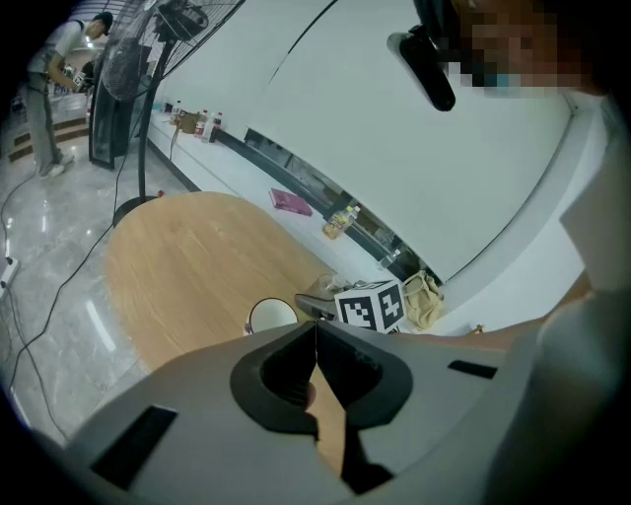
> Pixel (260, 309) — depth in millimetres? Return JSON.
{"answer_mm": 211}
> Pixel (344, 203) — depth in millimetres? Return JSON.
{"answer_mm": 869}
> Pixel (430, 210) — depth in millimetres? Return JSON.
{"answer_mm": 695}
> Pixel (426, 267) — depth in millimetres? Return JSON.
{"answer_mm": 1004}
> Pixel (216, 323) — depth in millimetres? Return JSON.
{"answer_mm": 230}
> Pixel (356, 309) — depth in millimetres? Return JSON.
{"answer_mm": 196}
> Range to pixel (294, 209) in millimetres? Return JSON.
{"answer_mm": 802}
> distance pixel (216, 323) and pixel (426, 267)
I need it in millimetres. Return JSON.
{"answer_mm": 1296}
